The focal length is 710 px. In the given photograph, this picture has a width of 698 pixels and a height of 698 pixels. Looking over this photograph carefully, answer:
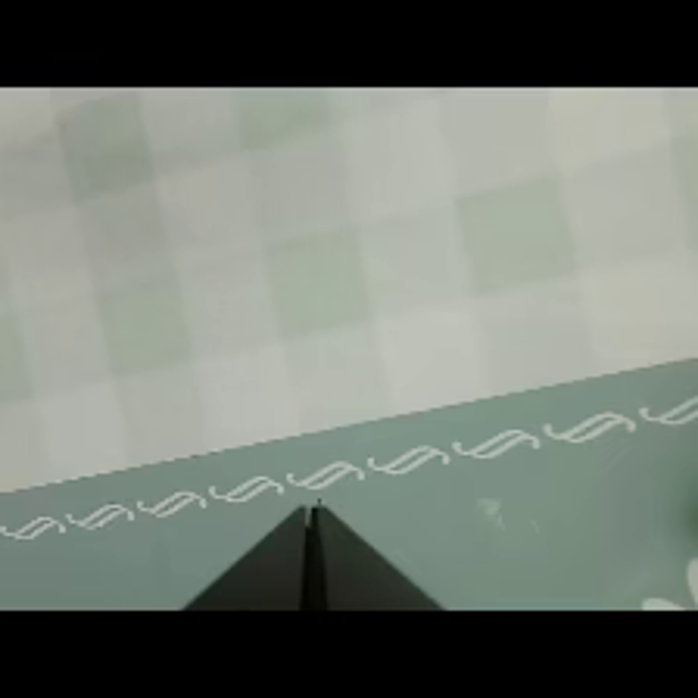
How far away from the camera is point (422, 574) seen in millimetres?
304

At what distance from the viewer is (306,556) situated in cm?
17.1

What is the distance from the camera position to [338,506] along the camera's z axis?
309 millimetres

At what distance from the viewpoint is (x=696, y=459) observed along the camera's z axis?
0.276 metres

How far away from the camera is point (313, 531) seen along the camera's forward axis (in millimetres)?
177

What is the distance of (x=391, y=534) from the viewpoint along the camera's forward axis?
305 mm

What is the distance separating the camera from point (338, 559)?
0.157 metres

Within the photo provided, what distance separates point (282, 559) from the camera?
156 mm
